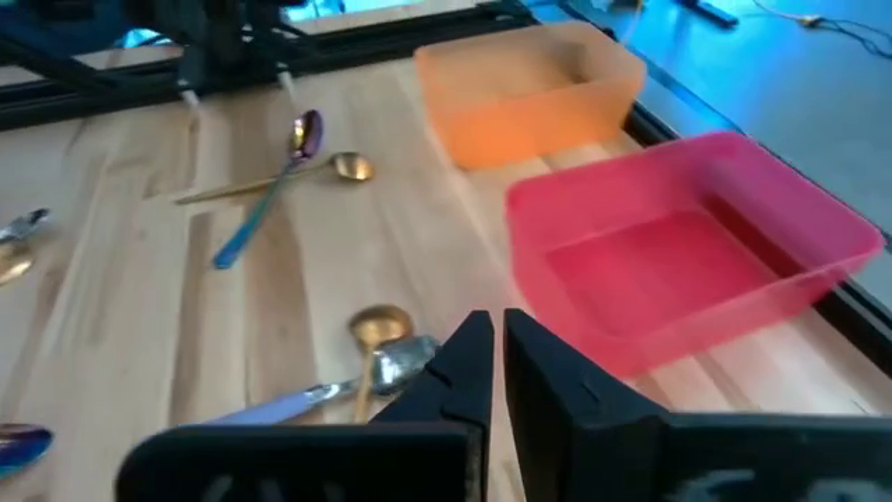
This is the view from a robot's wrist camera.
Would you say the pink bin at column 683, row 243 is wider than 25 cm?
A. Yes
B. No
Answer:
B
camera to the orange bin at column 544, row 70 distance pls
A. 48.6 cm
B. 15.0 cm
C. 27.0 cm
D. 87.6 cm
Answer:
A
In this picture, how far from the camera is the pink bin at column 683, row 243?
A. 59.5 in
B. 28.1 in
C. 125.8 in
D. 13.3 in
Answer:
D
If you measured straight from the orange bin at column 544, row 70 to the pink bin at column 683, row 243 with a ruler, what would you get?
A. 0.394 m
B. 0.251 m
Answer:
B
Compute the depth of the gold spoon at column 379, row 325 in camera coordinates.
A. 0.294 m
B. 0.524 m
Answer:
A
